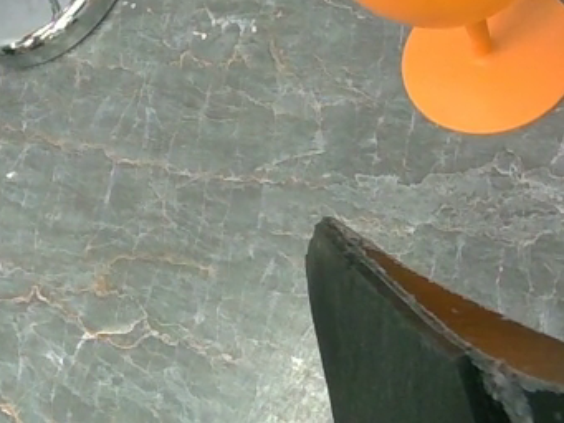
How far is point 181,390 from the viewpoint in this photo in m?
0.35

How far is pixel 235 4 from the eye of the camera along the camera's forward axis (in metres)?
0.40

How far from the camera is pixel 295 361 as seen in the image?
33.6 cm

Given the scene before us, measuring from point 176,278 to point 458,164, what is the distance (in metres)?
0.15

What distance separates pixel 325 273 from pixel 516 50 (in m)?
0.23

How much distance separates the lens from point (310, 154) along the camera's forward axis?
1.174 feet

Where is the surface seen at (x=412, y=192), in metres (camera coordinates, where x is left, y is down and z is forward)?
(-0.057, -0.009, 0.335)

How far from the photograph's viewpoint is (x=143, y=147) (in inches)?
15.66

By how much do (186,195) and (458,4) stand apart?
195 millimetres

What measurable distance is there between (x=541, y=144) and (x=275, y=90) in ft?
0.42

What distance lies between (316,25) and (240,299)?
0.480 feet

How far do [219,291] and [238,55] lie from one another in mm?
129

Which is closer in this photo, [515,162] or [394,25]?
[515,162]

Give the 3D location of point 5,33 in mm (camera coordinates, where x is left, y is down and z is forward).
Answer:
(180, -116, 440)

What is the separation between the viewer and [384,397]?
0.11m

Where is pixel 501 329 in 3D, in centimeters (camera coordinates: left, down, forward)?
(-2.7, 1.4, 9.7)

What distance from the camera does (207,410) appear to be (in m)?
0.34

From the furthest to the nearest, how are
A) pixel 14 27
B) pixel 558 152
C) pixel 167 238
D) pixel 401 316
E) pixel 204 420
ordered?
pixel 14 27 > pixel 167 238 > pixel 204 420 > pixel 558 152 > pixel 401 316

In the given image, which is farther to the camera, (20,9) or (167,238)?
(20,9)

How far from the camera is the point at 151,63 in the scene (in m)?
0.41

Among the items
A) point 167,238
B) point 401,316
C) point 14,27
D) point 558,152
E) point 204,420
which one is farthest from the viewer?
point 14,27

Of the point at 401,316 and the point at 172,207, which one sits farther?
the point at 172,207

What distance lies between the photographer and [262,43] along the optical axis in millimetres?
385
